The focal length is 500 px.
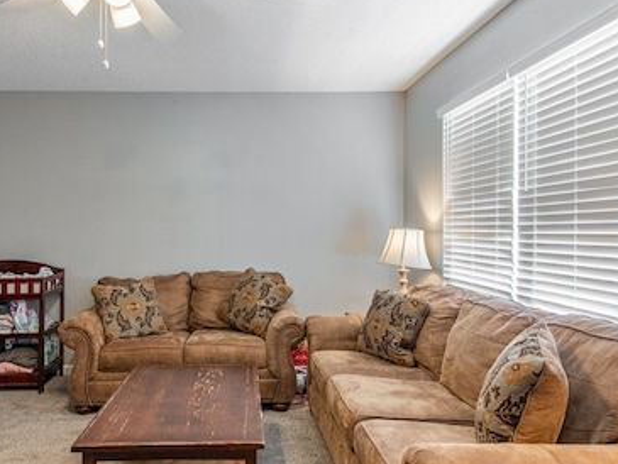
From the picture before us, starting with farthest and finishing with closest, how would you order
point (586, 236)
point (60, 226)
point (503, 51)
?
point (60, 226)
point (503, 51)
point (586, 236)

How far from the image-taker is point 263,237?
4493 mm

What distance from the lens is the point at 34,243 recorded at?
423cm

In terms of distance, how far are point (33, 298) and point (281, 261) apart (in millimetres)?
2089

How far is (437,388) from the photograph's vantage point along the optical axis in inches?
103

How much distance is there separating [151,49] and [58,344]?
2.64 m

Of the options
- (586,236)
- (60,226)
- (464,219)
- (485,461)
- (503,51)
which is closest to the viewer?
(485,461)

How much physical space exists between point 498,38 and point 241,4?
1.50 metres

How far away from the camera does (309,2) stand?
2.73 meters

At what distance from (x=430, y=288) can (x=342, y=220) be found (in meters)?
1.27

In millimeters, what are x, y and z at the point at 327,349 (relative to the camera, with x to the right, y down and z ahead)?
(108, 775, 3359)

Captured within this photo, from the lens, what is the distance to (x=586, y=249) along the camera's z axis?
2336 millimetres

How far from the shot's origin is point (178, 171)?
173 inches

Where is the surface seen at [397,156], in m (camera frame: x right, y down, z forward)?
(0.77, -0.68, 4.68)

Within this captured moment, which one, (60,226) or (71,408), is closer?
(71,408)

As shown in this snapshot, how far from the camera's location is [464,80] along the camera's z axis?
3.50 m

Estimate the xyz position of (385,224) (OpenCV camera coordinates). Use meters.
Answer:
(0.66, -0.07, 4.65)

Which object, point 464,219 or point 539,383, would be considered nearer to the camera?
point 539,383

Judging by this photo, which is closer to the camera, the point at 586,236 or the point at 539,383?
the point at 539,383

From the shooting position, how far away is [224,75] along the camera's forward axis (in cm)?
395

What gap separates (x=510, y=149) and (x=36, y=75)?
11.4ft

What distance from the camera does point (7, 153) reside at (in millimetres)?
4198

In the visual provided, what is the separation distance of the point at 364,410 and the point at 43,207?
3419 millimetres
